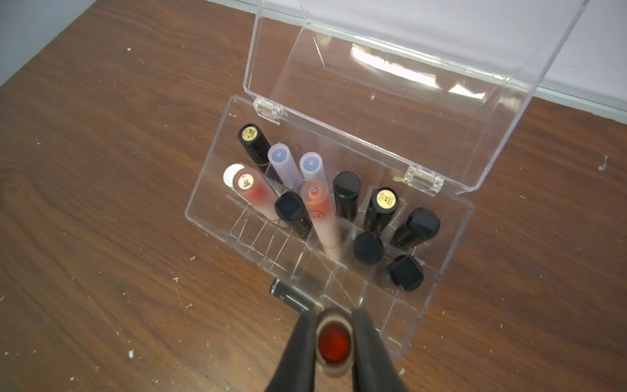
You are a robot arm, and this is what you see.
Input: Find the depth of the surface at (127,75).
Output: Approx. 0.351 m
Input: Camera-to-surface at (360,363) range?
Output: Approx. 0.066 m
Input: What's the camera depth reading for the surface at (505,256)?
Output: Approx. 0.216 m
Input: Distance of the surface at (491,230) from the lens?
Output: Approx. 0.226 m
Input: The surface at (93,177) closer than the surface at (202,70)? Answer yes or no.
Output: Yes
Input: I need to know if the surface at (211,334) is closer than 0.3 m to the camera. Answer yes or no.
Output: Yes
